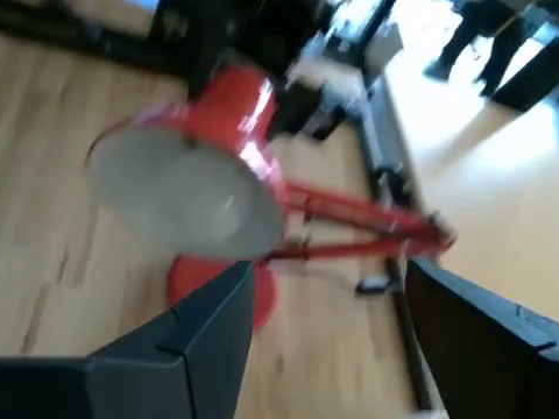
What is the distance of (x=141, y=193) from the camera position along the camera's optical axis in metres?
0.230

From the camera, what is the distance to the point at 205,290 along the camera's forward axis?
0.085 metres

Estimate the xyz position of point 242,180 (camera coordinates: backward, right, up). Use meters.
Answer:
(-0.208, -0.020, 0.016)

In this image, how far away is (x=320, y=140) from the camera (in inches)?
14.66

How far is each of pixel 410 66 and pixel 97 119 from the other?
856 mm

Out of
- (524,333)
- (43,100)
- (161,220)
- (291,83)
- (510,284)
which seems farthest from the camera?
(510,284)

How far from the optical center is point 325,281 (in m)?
0.581

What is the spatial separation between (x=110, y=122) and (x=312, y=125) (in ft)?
1.253

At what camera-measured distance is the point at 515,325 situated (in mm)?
64

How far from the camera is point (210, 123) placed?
7.84 inches

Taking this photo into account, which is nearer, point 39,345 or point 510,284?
point 39,345

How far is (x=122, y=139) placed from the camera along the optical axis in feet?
0.685

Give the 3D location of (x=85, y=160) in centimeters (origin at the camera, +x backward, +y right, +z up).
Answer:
(-54.5, -27.4, 7.0)

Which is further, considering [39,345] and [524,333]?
[39,345]

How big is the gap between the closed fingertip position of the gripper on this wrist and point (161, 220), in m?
0.156

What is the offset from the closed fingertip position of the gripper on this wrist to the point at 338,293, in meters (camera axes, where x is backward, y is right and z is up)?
(-0.468, 0.075, -0.111)

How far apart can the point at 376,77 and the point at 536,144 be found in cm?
56.0

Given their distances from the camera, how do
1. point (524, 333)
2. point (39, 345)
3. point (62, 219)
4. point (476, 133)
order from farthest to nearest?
point (476, 133) > point (62, 219) > point (39, 345) > point (524, 333)

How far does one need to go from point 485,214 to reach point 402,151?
23.3 cm

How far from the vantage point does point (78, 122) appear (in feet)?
1.879

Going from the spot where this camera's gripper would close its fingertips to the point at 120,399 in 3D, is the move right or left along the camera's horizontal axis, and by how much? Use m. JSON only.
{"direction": "left", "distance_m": 0.033}

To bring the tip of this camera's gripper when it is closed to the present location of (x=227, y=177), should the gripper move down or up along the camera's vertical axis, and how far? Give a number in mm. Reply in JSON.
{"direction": "up", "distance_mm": 37}

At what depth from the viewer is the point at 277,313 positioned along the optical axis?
525 millimetres

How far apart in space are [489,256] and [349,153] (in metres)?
0.359

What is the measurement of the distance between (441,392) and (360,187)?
0.648 metres

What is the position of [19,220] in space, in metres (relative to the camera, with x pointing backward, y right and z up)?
(-0.472, -0.317, -0.013)

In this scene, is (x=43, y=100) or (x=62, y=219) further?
(x=43, y=100)
